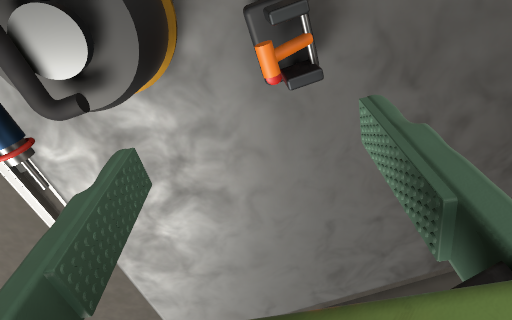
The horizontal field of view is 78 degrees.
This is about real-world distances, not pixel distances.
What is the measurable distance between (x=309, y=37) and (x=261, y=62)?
54mm

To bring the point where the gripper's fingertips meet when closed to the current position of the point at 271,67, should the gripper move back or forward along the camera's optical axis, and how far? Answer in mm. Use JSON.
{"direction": "forward", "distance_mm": 129}

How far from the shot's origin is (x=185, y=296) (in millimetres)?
548

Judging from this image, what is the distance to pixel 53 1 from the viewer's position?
0.23 metres

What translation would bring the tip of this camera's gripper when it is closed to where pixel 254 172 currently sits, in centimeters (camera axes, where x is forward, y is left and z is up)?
(28.6, -0.2, -2.4)

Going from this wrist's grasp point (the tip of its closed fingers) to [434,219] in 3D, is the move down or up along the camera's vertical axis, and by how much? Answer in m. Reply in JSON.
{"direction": "down", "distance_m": 0.023}

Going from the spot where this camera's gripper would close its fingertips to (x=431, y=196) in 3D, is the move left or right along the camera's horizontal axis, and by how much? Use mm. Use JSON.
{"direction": "right", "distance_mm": 49}

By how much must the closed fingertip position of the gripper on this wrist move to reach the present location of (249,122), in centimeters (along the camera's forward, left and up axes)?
(24.8, 0.4, 3.9)

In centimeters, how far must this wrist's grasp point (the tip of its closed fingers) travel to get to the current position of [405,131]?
6.8

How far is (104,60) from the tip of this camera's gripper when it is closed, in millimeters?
171

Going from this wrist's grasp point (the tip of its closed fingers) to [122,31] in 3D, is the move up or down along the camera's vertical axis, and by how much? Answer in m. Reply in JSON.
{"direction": "up", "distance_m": 0.090}

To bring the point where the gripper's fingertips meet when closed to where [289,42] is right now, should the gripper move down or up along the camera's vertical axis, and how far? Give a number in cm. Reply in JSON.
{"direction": "up", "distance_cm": 9.8}

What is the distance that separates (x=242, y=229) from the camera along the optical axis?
482 millimetres

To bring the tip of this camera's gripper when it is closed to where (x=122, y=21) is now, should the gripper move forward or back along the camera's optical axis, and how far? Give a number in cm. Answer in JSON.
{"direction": "forward", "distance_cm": 9.1}

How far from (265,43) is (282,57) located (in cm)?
2.1

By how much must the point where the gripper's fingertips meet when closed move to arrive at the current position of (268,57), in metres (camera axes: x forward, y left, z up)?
(0.124, -0.014, 0.080)

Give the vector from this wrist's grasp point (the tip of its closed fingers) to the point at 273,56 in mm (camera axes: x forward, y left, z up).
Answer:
(126, -19, 82)

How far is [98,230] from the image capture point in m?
0.11

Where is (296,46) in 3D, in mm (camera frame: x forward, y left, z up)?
(285, -36, 102)
